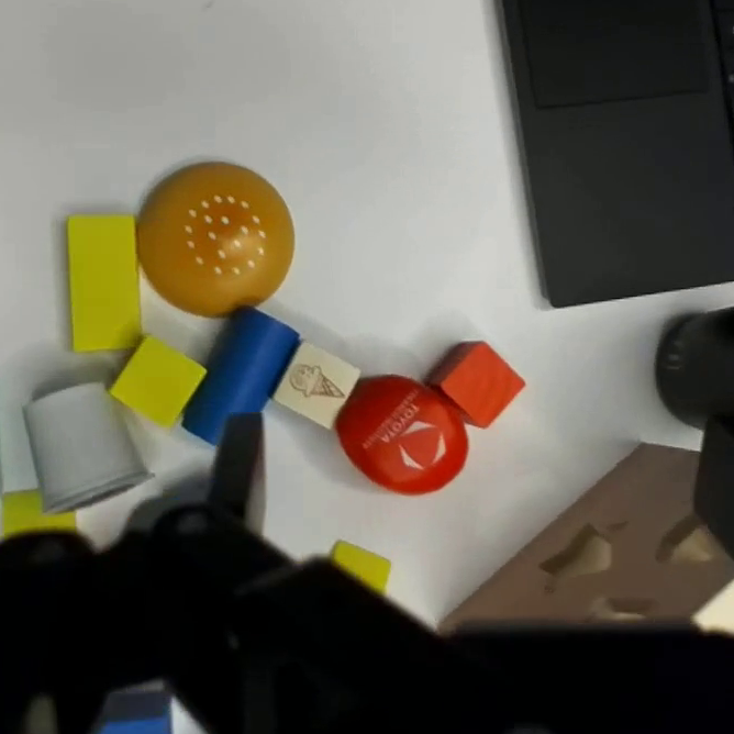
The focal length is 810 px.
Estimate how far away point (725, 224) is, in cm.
42.3
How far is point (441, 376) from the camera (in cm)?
38.2
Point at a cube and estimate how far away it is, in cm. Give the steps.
Pixel: (315, 386)
Edge pixels: (302, 414), (332, 355)
Size in pixels = √((332 − 302)² + (414 − 355)²) = 66 px
True size ≈ 3.0 cm
Distance from the camera = focal length × true size / size in pixels = 810 × 3.0 / 66 = 36.8 cm
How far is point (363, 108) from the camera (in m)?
0.393
